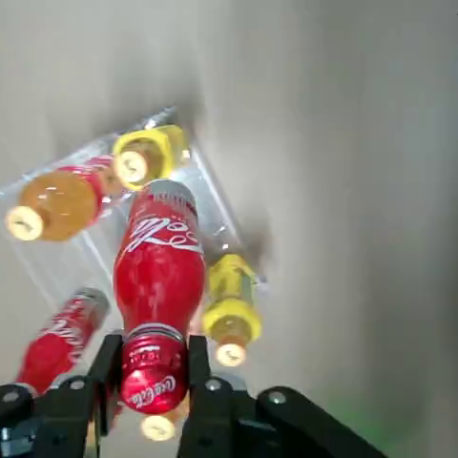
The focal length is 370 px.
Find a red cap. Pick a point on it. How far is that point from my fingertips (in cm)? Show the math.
Where the fingertips would meet: at (156, 354), depth ≈ 15.6 cm
Red cap: at (154, 358), depth ≈ 13.9 cm
Forward = object depth - fingertip depth = 13.9 - 15.6 = -1.7 cm
Right of the fingertips ≈ 0.0 cm
Down from the fingertips ≈ -0.4 cm
Distance = sqrt(forward^2 + right^2 + down^2) = sqrt((-1.7)^2 + 0.0^2 + (-0.4)^2) = 1.7 cm
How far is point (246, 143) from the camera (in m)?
0.53
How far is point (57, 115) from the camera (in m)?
0.56
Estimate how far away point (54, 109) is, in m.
0.56
